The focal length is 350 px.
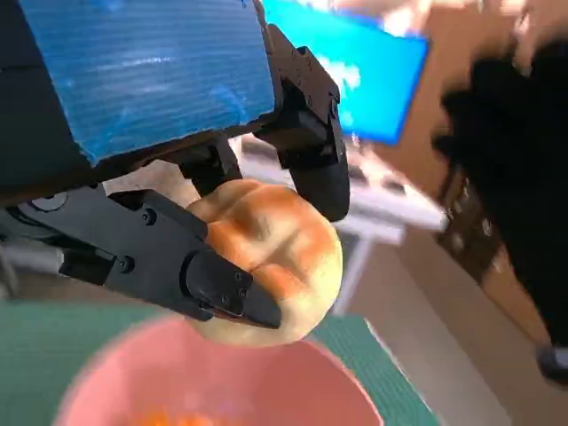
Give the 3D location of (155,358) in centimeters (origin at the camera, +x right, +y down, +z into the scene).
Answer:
(-9.4, 10.6, 25.5)

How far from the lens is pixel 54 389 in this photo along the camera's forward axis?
0.282m

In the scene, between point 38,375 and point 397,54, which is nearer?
point 38,375

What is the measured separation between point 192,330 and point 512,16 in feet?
11.832

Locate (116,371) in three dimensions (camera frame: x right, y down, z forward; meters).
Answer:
(-0.106, 0.100, 0.220)

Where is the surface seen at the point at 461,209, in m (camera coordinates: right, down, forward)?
(1.535, -0.054, 2.983)

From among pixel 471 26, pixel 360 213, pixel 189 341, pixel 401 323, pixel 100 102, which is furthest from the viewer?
pixel 471 26

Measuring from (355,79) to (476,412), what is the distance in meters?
1.475

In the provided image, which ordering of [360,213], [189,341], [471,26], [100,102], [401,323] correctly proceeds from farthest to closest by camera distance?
[471,26], [401,323], [360,213], [189,341], [100,102]

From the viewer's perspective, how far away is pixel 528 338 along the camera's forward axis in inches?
85.77

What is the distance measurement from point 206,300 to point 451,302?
2586 millimetres

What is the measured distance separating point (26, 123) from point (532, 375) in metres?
2.403

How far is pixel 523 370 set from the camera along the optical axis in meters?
1.849

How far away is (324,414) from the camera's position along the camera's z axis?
27.2 centimetres

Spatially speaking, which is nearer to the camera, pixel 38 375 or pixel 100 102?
pixel 100 102

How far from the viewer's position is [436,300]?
2.305m

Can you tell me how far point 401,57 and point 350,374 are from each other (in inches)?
41.88

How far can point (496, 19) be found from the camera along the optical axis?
2867 millimetres

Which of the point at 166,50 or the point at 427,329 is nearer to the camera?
the point at 166,50

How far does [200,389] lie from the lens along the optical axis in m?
0.283

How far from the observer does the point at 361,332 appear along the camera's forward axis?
484mm

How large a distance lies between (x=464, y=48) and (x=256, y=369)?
3552 millimetres

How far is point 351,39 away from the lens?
3.446 ft
